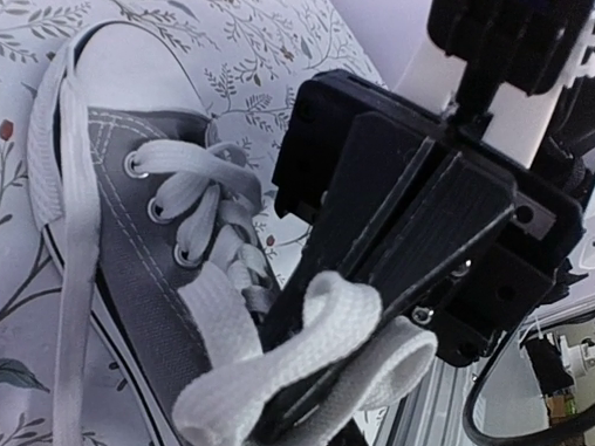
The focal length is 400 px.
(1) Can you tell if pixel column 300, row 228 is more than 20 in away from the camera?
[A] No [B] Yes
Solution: A
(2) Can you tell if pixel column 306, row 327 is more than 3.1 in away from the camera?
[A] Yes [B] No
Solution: B
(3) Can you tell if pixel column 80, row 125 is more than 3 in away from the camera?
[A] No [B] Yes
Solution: B
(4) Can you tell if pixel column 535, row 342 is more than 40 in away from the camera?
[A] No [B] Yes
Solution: A
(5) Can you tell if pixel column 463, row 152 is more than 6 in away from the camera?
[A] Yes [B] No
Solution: B
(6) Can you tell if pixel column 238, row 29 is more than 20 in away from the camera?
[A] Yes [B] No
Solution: B
